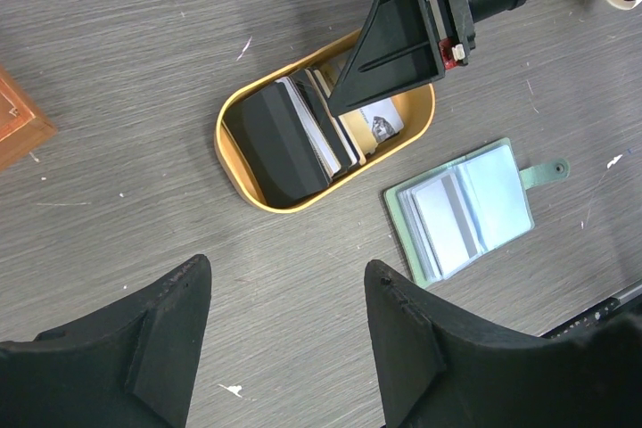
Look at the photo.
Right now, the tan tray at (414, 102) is 25.1 centimeters from the gripper tips.
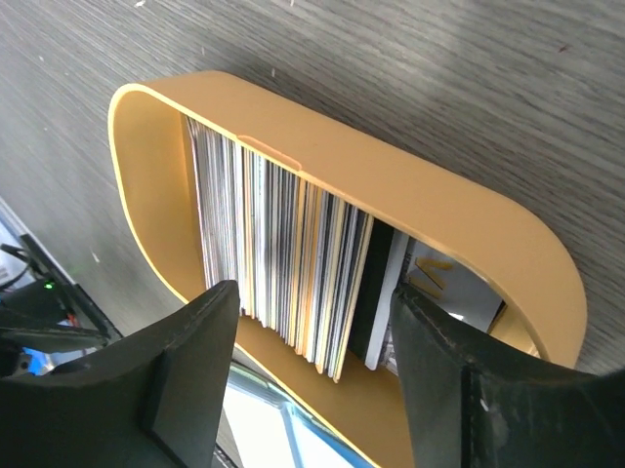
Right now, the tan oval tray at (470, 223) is 6.4 centimeters from the gripper tips.
